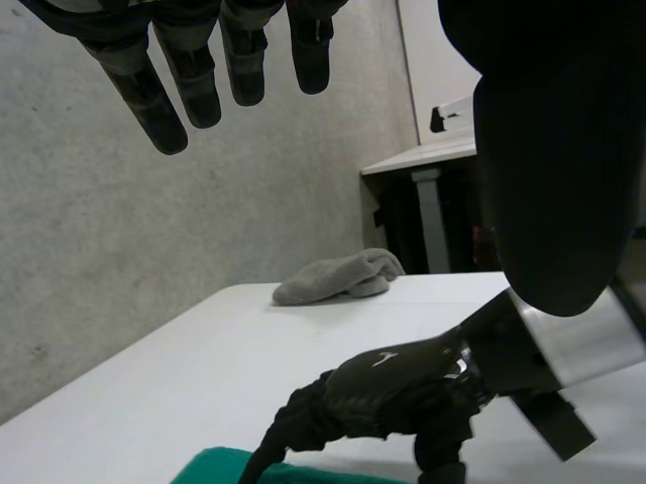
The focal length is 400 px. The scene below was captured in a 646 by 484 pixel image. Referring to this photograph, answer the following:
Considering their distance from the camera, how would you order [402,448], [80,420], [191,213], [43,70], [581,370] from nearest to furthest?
[581,370] < [402,448] < [80,420] < [43,70] < [191,213]

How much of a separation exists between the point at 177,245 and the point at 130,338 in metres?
0.218

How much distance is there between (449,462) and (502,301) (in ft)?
0.316

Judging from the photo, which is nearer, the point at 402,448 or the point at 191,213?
the point at 402,448

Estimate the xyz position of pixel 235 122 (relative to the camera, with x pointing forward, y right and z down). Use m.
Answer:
(1.073, -0.239, -0.334)

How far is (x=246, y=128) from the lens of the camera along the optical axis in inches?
43.68

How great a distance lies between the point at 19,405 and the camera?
0.603 metres

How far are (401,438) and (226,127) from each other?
0.891m

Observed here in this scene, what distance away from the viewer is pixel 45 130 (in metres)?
0.660

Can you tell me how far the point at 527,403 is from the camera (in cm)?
23.7

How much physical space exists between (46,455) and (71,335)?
0.786 feet

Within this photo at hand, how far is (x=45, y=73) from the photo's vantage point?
2.185 ft

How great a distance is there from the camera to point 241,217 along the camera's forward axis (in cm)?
107.0

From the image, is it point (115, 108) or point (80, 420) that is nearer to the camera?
point (80, 420)

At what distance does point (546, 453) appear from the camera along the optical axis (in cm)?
31.8

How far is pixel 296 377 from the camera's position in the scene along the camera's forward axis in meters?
0.516

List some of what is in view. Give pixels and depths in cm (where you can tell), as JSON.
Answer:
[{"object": "towel", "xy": [217, 466]}, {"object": "grey cloth", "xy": [337, 278], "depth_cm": 70.8}]

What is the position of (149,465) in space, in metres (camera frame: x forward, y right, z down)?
(0.417, -0.185, 0.234)
